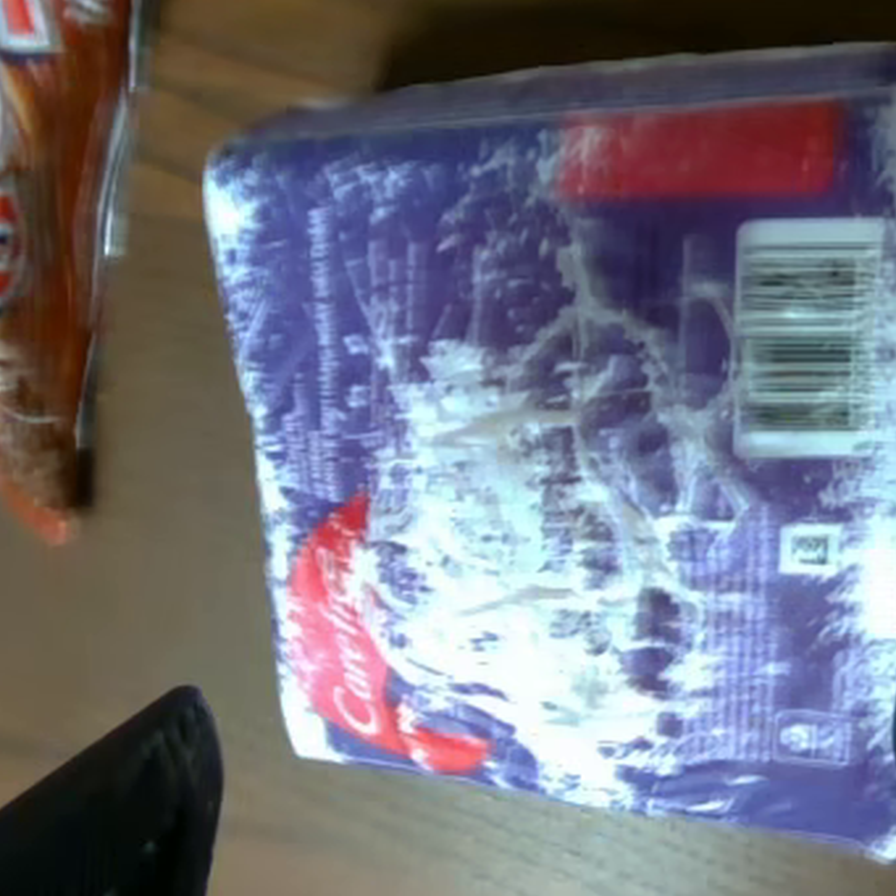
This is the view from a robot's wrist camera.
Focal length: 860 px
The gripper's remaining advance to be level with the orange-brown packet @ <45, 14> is 11 cm.
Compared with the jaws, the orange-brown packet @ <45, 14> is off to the left.
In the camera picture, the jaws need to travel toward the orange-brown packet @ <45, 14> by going up.
